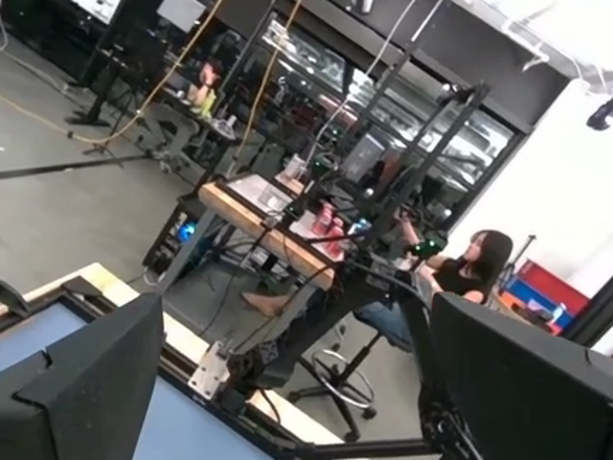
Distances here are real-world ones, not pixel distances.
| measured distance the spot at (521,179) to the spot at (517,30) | 1.3 metres |
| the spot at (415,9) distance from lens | 4.2 metres |
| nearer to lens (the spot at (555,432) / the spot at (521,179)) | the spot at (555,432) |
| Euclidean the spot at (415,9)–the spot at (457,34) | 0.4 metres |
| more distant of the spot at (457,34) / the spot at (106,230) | the spot at (457,34) |
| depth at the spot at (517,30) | 4.1 metres |
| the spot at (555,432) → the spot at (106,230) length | 2.9 metres |
